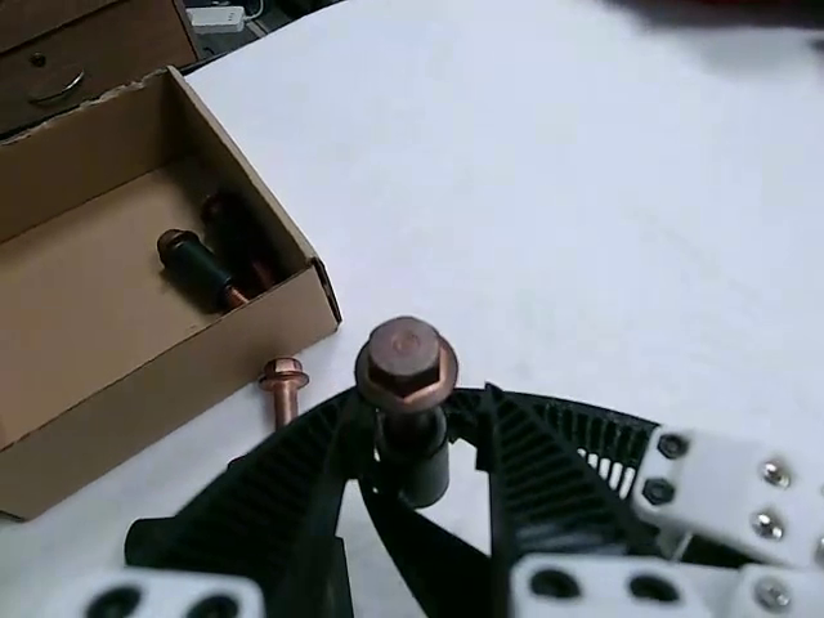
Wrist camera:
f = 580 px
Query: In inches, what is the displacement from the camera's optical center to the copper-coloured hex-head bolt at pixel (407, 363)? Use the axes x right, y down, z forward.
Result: (0.0, 0.4, 4.2)
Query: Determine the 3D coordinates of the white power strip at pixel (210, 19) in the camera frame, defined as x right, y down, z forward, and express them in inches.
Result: (-24.4, -34.9, 70.5)
